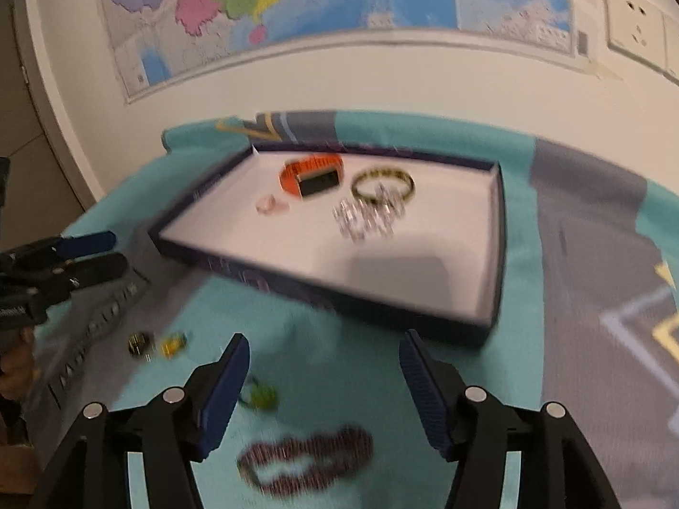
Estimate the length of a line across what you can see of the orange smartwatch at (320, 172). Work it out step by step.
Actual size ≈ 6.4 cm
Opposite edges: (281, 184), (342, 166)
Apparent size = √((342 − 281)² + (184 − 166)²) = 64 px
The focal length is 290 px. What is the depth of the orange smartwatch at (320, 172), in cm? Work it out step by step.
Distance = focal length × actual size / apparent size = 290 × 6.4 / 64 = 29.0 cm
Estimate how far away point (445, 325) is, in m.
0.142
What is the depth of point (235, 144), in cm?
46.8
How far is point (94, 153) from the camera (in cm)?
90.3
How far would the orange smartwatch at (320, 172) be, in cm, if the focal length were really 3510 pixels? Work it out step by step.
Distance = focal length × actual size / apparent size = 3510 × 6.4 / 64 = 351.0 cm
